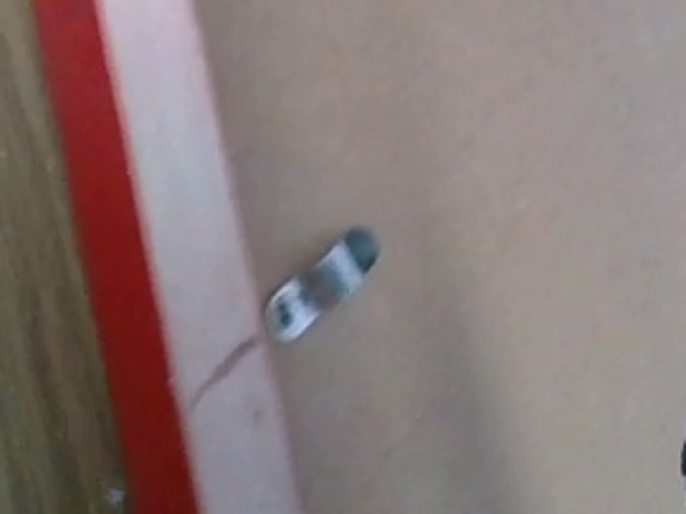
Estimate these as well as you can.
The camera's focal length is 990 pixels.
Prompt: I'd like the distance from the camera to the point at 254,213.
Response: roughly 16.2cm

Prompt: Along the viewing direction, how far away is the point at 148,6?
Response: roughly 13.7cm

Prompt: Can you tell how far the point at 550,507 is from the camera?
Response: roughly 20.7cm

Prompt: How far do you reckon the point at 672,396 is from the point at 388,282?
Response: roughly 8.9cm

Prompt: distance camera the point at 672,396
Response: roughly 23.6cm

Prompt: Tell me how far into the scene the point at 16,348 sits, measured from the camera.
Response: roughly 13.8cm

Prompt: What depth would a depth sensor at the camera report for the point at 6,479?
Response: roughly 13.7cm

